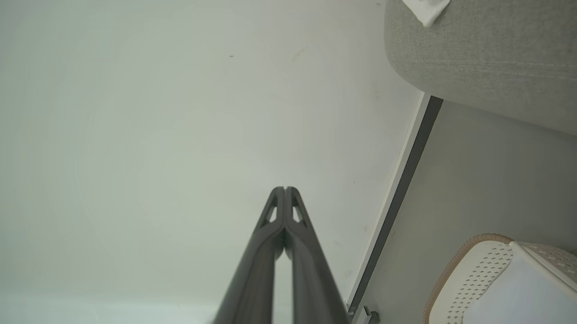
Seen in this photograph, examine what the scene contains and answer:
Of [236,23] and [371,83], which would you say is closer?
[236,23]

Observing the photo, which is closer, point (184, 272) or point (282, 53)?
point (282, 53)

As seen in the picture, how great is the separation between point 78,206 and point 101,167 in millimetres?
188

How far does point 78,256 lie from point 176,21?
0.902m

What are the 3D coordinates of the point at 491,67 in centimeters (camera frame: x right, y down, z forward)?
(16.9, -9.3, 17.5)

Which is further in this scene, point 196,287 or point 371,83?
point 196,287

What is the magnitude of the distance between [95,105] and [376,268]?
1105 mm

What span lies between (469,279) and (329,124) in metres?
0.472

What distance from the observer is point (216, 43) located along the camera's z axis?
516mm

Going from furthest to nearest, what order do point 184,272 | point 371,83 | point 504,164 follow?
point 184,272 > point 371,83 > point 504,164

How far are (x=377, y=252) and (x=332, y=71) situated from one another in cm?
70.2

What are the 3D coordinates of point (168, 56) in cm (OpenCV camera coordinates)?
(-28.7, -29.5, 52.2)

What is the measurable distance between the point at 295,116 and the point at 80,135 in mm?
600

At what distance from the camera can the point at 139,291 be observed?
0.918 metres

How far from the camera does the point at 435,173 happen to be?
63.8 cm

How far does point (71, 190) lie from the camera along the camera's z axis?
26.44 inches

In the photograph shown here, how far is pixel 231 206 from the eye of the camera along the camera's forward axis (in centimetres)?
74.4

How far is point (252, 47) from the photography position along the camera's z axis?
525 millimetres

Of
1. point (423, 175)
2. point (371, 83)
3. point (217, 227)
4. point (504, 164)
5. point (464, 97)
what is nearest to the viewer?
point (464, 97)

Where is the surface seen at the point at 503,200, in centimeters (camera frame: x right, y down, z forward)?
(44.8, 4.4, 44.3)

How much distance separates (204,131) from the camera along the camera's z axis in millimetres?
617

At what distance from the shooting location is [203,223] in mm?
771

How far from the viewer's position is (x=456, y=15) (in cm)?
18.6
